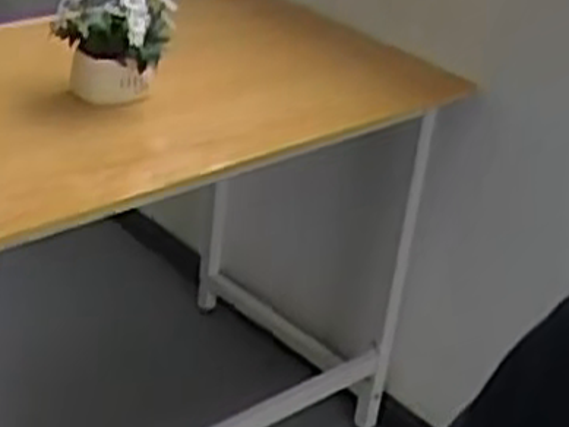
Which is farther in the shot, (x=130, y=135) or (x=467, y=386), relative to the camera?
(x=467, y=386)

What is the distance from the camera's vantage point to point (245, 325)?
7.772 feet

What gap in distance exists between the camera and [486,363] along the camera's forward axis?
2106 millimetres

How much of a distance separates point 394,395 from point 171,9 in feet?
2.968

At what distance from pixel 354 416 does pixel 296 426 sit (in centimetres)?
14.1

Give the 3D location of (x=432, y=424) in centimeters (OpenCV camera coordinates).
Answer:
(28.5, 40.9, 214.4)

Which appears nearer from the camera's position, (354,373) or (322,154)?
(322,154)

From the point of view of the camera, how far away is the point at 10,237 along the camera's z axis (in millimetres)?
1308

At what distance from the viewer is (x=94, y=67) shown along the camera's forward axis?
1516 mm

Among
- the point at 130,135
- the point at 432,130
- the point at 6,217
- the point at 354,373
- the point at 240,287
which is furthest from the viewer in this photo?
the point at 240,287

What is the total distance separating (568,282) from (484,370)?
0.737ft

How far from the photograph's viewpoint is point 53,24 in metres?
1.559

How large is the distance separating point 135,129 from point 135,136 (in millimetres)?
12

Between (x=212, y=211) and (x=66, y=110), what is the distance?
0.668m

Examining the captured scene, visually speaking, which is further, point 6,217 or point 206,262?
point 206,262

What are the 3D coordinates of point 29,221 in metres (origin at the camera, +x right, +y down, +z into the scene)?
(-0.306, 0.010, 1.302)

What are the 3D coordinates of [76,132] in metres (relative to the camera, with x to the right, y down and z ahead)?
(-0.281, -0.110, 1.474)

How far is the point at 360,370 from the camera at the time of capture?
6.655ft

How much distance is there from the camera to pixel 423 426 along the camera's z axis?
214.0 cm

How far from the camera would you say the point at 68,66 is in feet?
5.032

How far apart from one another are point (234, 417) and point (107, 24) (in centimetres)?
72.4

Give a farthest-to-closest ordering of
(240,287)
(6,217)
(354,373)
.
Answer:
(240,287) > (354,373) > (6,217)

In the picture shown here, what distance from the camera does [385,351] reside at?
79.65 inches
